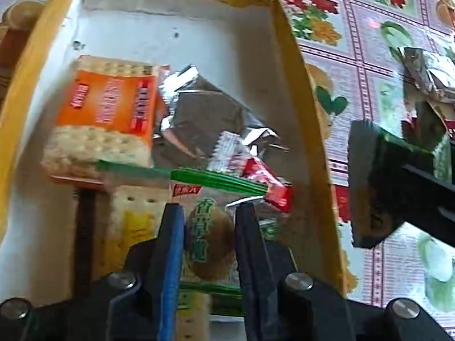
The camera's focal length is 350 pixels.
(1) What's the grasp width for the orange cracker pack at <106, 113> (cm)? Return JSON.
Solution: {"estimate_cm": 5.5}
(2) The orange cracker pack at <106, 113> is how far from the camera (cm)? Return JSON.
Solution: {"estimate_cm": 19.5}
